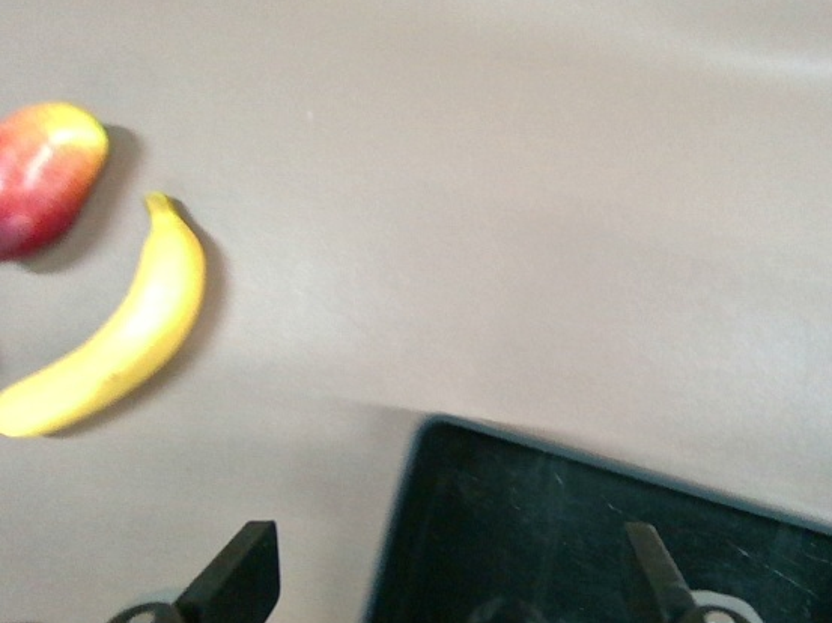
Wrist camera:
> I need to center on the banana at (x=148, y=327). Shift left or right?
left
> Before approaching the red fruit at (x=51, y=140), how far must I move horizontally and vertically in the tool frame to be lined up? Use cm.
left by 26.5 centimetres / up by 16.7 centimetres
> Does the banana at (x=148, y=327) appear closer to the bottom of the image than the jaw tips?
no
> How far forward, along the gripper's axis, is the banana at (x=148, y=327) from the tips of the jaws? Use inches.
8.1 inches
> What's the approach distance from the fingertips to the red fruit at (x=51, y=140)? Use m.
0.217 metres
